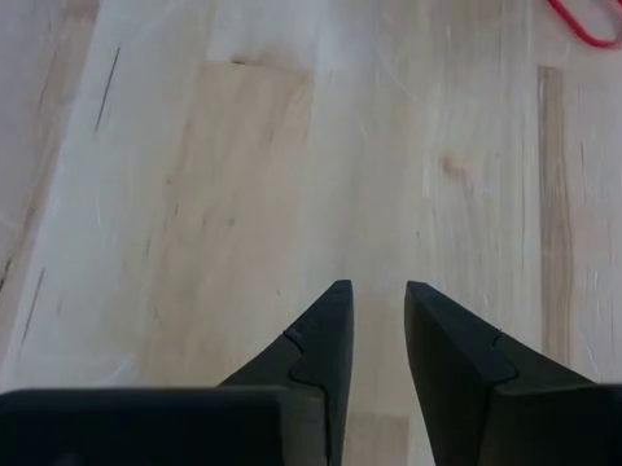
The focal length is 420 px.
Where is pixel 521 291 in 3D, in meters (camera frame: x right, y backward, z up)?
(0.073, -0.141, -0.020)

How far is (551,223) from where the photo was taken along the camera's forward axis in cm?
14.6

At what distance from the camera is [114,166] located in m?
0.16

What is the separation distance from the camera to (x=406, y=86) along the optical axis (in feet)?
0.53

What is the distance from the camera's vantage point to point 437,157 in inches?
6.05

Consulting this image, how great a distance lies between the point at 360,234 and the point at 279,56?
0.257ft

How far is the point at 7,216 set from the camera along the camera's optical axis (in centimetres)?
15.7

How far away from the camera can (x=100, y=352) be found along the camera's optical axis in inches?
5.69

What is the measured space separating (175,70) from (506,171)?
132 millimetres

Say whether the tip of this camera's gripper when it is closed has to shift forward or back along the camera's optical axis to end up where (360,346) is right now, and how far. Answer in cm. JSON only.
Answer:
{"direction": "forward", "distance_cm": 3.2}

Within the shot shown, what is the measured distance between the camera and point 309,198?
6.01 inches

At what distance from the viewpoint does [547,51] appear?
6.36 inches

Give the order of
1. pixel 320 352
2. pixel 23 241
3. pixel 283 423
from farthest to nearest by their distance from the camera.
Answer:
pixel 23 241 > pixel 320 352 > pixel 283 423

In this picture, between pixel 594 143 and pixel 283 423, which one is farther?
pixel 594 143

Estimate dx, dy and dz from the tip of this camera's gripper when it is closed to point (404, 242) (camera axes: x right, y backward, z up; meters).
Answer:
(0.013, -0.039, 0.015)

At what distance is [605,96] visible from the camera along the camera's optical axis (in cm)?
15.6

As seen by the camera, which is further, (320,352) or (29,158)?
(29,158)

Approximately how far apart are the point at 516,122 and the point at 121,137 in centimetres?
14.9

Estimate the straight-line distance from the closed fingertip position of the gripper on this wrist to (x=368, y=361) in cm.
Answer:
3.9

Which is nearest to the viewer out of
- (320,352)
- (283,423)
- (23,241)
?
(283,423)

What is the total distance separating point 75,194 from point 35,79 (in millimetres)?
51

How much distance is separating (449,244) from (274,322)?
6.6 centimetres

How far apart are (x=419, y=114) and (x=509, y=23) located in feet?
0.19

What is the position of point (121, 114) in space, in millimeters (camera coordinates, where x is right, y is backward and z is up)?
(-71, -164, 44)

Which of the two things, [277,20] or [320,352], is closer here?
[320,352]

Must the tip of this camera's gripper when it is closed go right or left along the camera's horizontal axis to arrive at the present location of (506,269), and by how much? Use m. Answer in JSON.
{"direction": "right", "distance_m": 0.048}

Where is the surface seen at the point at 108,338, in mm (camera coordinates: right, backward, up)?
(-67, -145, -35)
